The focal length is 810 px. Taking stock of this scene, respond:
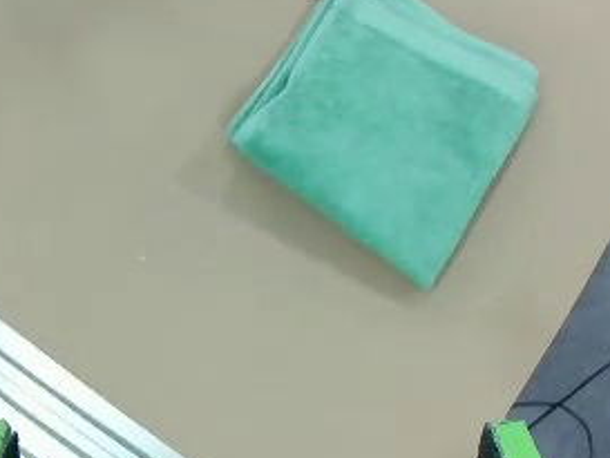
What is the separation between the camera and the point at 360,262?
0.564m

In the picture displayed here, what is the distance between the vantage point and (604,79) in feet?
1.958

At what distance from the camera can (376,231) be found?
53.8 centimetres

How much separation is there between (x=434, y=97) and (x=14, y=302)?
0.331 metres

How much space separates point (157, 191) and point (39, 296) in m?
0.113

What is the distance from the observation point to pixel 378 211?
1.765 feet

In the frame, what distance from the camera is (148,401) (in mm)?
540

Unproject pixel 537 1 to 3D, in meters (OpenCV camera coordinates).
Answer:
(0.185, -0.178, 0.606)

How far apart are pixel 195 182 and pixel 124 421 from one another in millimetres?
236

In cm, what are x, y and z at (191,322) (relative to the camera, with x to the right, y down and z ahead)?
(-7.8, 6.5, 55.2)

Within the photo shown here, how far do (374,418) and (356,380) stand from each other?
0.096ft

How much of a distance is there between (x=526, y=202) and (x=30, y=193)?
360 millimetres

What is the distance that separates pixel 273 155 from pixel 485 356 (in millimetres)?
204

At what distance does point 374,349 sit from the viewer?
55.4 cm

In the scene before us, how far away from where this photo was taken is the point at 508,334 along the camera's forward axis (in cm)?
56.0

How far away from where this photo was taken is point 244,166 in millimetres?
573

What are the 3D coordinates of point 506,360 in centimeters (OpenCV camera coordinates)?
(14.2, 9.3, 55.6)

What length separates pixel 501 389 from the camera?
1.812 ft
